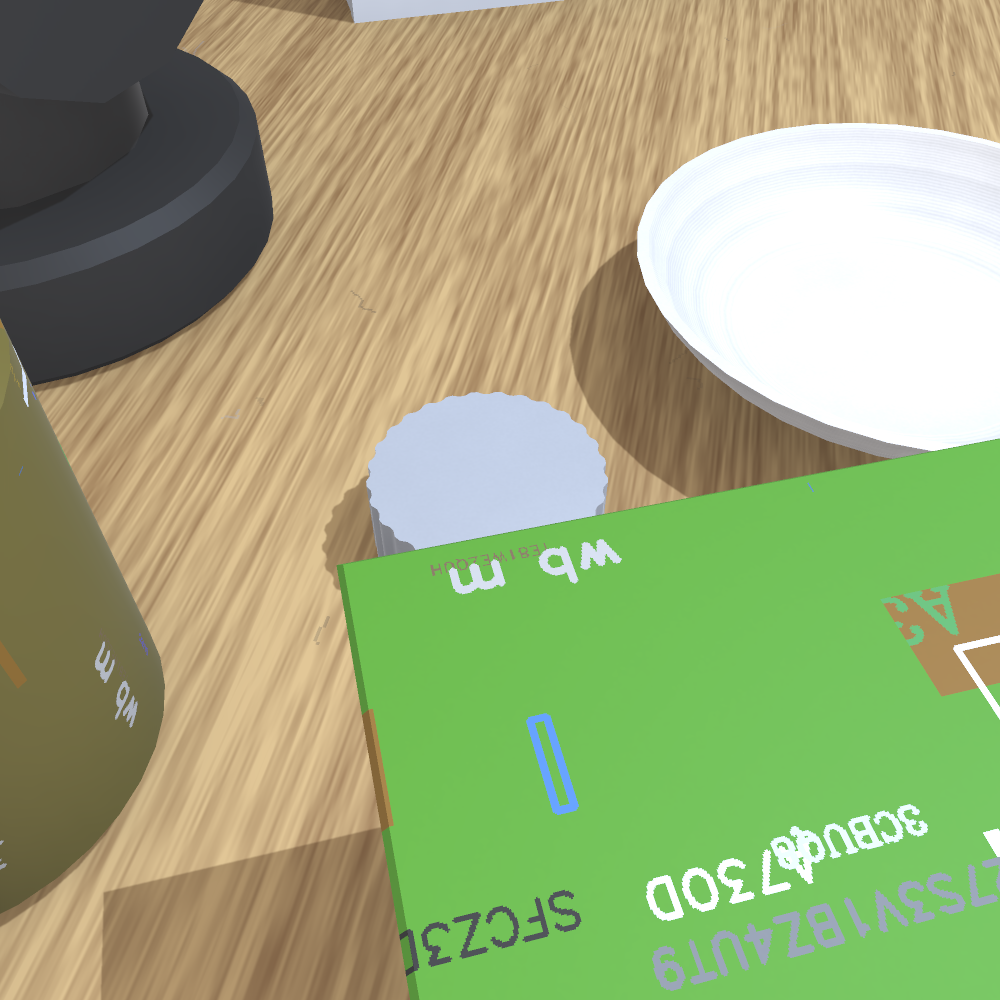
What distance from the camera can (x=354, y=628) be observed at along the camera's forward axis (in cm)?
10.9

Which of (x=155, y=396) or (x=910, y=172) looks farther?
(x=910, y=172)

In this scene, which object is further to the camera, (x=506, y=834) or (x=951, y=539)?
(x=951, y=539)

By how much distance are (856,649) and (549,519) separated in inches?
3.62

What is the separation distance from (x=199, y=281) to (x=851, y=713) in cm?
21.0

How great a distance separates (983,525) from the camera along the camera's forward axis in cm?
11.9

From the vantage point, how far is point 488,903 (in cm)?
8.9

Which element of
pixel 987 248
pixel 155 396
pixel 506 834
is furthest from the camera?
pixel 987 248

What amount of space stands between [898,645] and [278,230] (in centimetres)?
24.2

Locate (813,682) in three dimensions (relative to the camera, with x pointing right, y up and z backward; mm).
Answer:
(34, -20, -104)

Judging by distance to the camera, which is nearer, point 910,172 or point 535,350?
point 535,350

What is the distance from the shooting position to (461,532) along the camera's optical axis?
191 mm

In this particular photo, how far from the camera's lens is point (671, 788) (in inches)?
3.78

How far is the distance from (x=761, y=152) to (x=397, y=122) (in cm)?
13.3

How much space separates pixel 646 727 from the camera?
0.10m

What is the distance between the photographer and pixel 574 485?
19.9 centimetres

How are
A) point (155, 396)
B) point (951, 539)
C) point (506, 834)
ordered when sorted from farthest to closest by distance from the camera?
point (155, 396)
point (951, 539)
point (506, 834)

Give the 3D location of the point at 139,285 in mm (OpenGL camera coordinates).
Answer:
(-90, 54, -243)

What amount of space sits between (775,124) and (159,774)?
29.2 cm

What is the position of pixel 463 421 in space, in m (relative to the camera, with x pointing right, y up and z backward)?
(-0.008, 0.017, -0.212)

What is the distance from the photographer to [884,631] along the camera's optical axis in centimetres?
10.8

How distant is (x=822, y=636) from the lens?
0.354 feet
